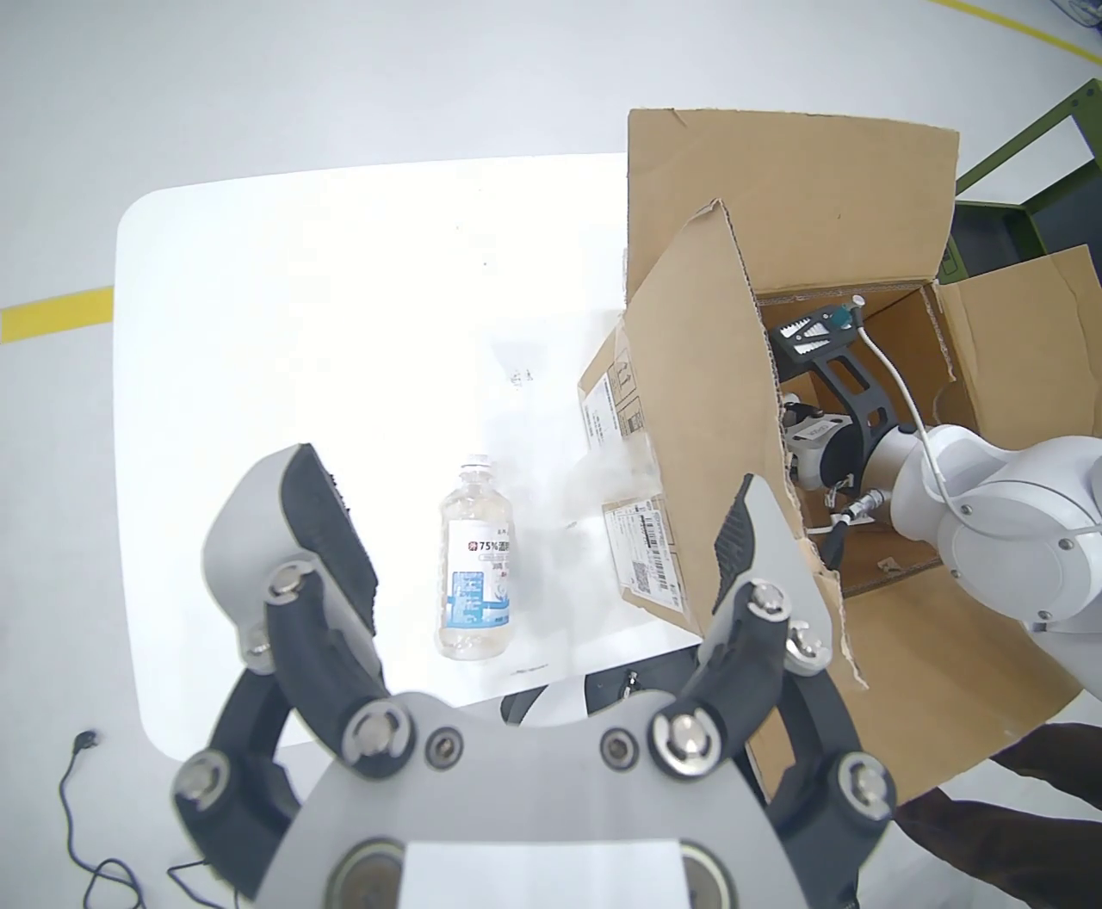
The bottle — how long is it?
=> approx. 18.4 centimetres
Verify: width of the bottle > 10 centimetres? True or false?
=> false
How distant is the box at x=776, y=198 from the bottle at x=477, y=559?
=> approx. 35.8 centimetres
